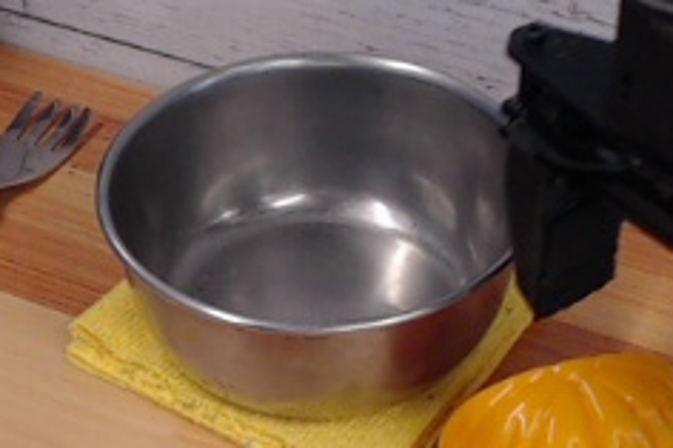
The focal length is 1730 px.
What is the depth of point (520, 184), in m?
0.41
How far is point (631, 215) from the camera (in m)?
0.39
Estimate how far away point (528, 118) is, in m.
0.40
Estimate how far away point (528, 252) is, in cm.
41.8
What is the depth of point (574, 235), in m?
0.42
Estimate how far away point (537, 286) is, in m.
0.42
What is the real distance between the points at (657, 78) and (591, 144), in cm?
4.6
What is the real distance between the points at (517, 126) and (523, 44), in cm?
1.9
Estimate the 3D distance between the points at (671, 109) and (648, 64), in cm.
1.0
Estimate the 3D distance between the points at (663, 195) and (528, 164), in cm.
3.2
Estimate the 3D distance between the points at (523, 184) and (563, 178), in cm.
1.1
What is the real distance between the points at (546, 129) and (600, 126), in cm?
2.2
